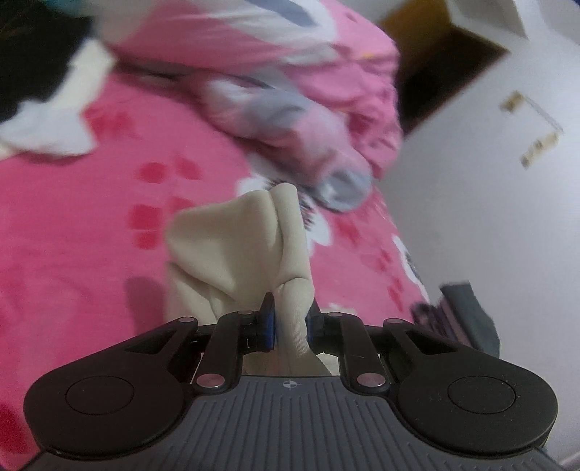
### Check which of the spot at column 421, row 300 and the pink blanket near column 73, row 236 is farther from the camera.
spot at column 421, row 300

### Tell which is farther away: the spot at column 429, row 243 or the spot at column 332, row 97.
spot at column 429, row 243

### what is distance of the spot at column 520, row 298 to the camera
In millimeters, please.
1044

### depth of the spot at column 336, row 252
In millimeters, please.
575

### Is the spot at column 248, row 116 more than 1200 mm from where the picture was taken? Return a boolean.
False

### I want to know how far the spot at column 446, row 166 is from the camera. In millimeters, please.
1612

